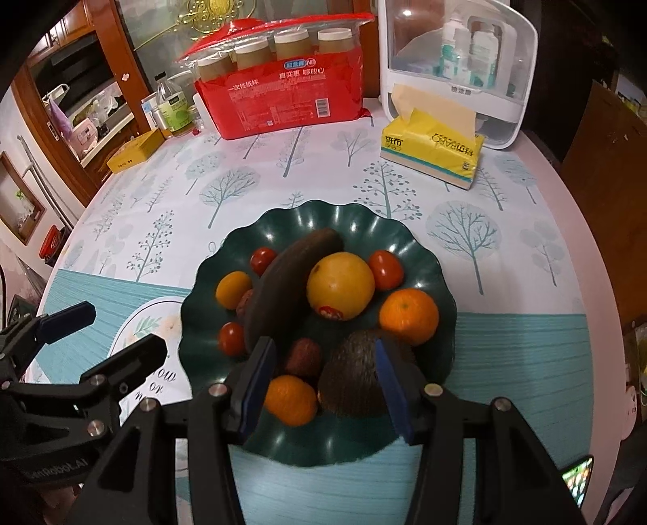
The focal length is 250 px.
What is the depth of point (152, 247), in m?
0.295
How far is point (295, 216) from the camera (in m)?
0.253
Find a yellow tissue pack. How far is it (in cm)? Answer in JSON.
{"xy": [421, 143], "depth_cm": 26.6}
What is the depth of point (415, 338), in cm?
16.6
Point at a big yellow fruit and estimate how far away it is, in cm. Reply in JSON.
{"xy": [340, 288], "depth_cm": 17.5}
